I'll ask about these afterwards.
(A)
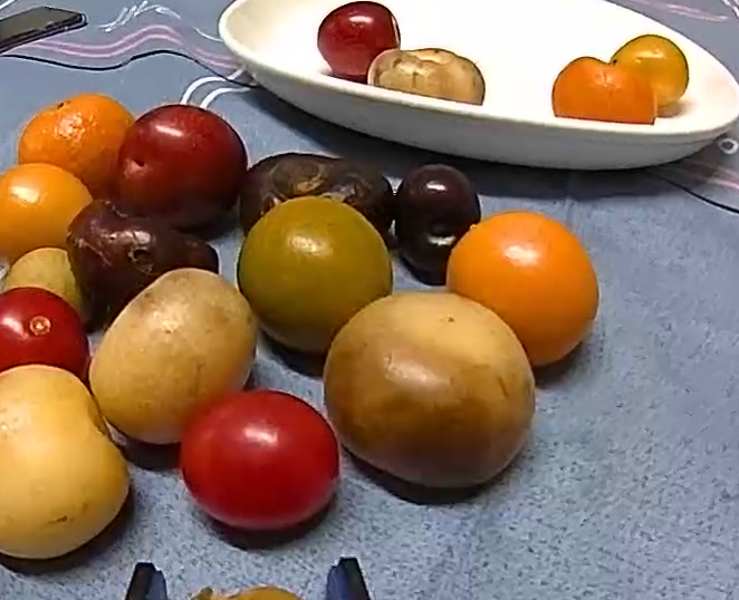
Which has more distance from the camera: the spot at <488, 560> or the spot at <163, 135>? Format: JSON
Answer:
{"answer": "spot at <163, 135>"}
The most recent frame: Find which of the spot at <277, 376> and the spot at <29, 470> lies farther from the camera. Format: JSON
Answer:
{"answer": "spot at <277, 376>"}
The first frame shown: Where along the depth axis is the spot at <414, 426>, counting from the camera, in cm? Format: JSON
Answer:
{"answer_cm": 12.9}
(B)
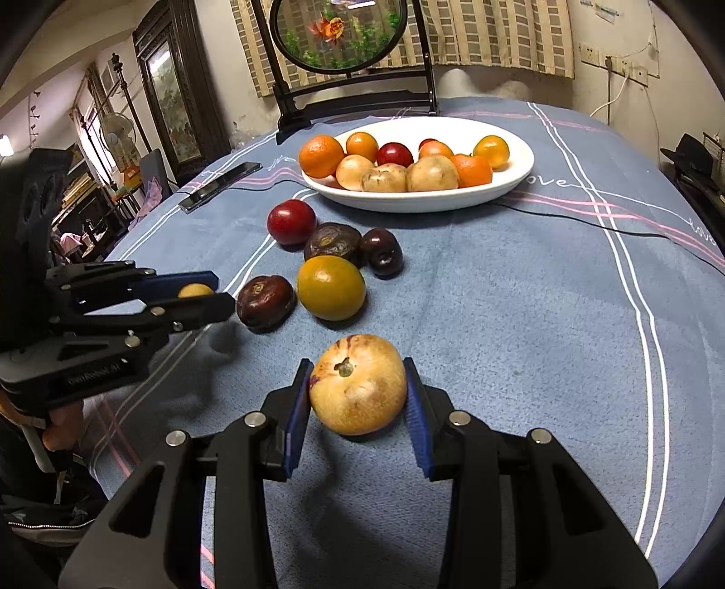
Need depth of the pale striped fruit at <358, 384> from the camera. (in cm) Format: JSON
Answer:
{"answer_cm": 9.3}
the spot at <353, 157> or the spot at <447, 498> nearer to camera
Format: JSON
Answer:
{"answer": "spot at <447, 498>"}
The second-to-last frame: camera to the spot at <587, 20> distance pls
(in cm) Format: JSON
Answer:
{"answer_cm": 38.6}
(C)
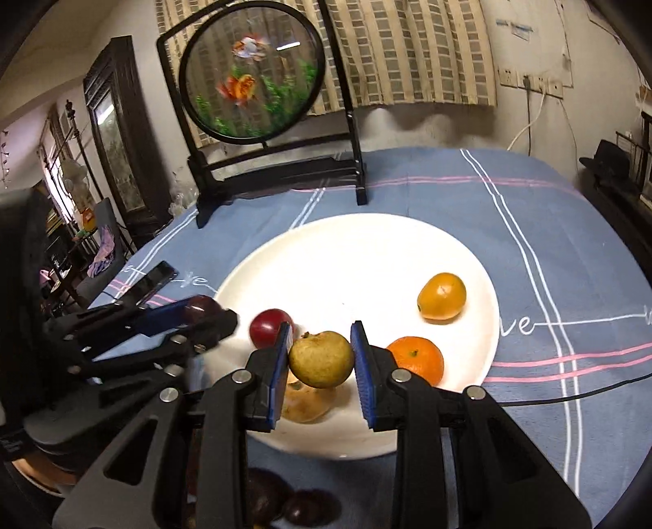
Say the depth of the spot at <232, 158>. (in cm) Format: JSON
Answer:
{"answer_cm": 45.8}
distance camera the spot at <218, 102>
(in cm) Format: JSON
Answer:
{"answer_cm": 38.0}
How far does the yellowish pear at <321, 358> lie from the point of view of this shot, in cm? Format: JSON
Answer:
{"answer_cm": 9.4}
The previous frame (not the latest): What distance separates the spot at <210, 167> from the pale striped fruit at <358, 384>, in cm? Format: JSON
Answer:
{"answer_cm": 60.9}
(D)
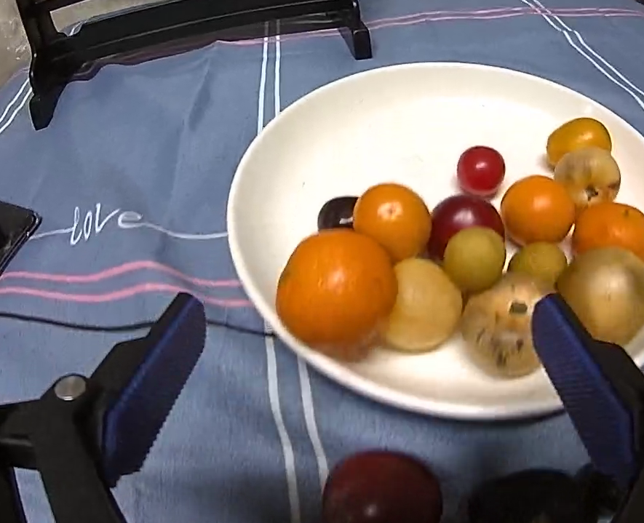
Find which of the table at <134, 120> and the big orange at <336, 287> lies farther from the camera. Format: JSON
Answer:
{"answer": "table"}
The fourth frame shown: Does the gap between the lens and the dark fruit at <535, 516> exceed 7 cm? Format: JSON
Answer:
{"answer": true}
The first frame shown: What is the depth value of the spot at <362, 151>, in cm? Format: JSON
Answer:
{"answer_cm": 26.1}
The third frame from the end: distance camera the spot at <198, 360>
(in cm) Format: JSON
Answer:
{"answer_cm": 16.8}
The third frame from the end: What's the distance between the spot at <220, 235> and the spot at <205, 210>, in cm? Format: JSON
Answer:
{"answer_cm": 11.8}
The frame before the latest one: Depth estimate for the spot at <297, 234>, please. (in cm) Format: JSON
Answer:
{"answer_cm": 29.6}
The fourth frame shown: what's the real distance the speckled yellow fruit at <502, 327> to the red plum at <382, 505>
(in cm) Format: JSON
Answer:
{"answer_cm": 8.0}
